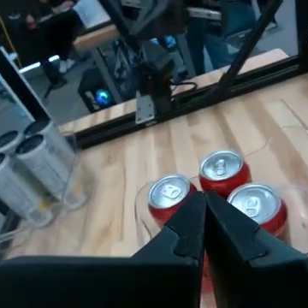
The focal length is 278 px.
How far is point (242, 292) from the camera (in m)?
0.061
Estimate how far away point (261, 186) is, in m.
0.301
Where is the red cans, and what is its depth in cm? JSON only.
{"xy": [220, 169], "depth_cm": 33.7}
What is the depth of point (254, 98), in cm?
65.7
